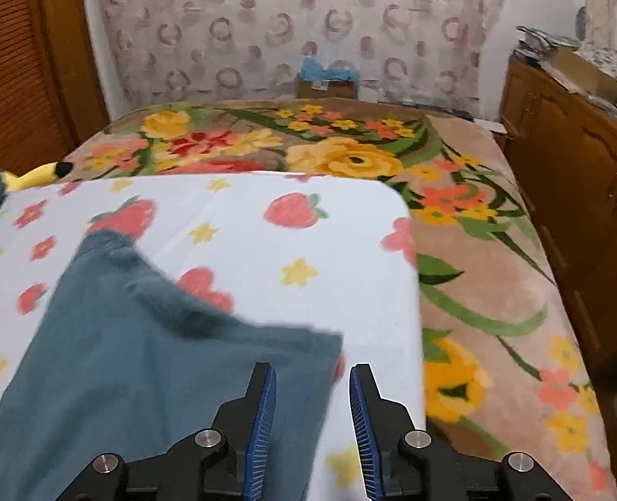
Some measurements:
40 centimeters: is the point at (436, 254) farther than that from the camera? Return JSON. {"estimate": true}
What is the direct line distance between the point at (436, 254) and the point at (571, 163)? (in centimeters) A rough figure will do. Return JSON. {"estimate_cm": 106}
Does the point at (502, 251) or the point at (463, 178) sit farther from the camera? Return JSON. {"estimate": "point at (463, 178)"}
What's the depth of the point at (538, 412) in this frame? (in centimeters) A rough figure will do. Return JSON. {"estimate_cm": 36}
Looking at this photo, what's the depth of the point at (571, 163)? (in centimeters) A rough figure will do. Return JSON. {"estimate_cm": 111}
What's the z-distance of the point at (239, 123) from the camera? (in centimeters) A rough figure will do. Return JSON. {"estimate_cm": 111}
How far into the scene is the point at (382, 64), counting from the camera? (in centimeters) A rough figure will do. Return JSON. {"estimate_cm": 170}
